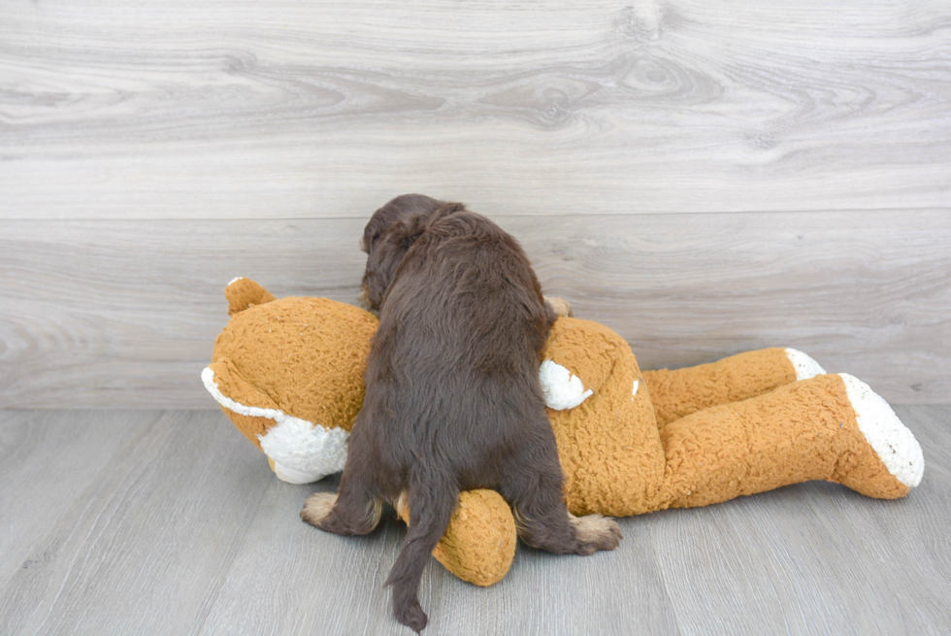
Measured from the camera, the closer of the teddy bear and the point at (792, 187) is the teddy bear.
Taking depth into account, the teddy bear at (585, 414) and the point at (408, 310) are nineteen centimetres apart.
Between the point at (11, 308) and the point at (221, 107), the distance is thirty-four centimetres.
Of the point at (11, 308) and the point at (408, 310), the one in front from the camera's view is the point at (408, 310).
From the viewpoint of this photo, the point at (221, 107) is ninety-three centimetres away.
